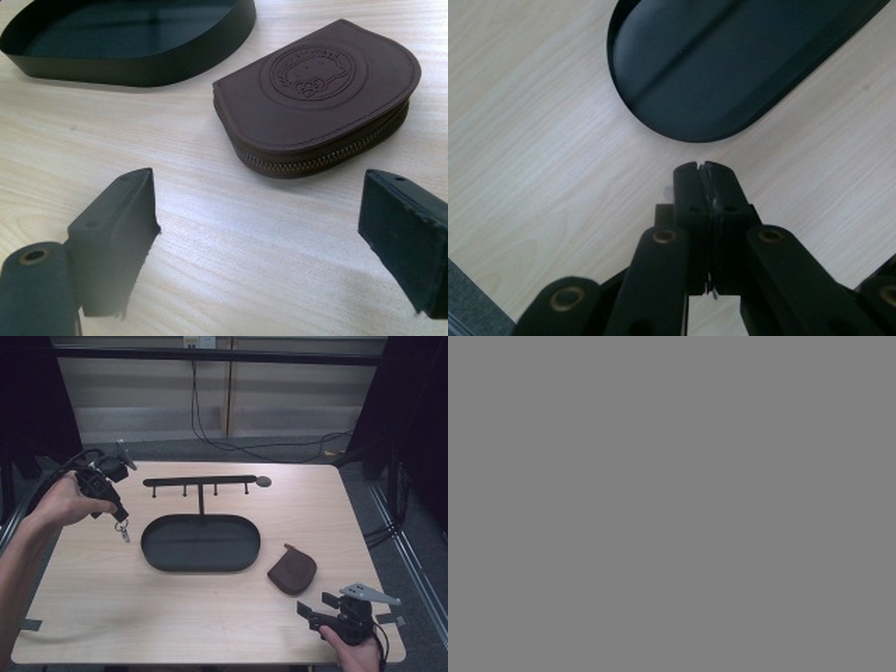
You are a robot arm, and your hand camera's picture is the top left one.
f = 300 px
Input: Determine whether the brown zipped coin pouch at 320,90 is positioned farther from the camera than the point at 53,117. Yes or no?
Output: No
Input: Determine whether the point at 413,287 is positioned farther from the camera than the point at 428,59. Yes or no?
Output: No
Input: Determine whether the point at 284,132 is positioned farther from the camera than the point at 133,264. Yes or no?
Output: Yes
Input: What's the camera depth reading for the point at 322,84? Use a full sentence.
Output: The range from the camera to the point at 322,84 is 164 millimeters.
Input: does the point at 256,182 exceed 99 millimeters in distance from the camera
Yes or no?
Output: Yes
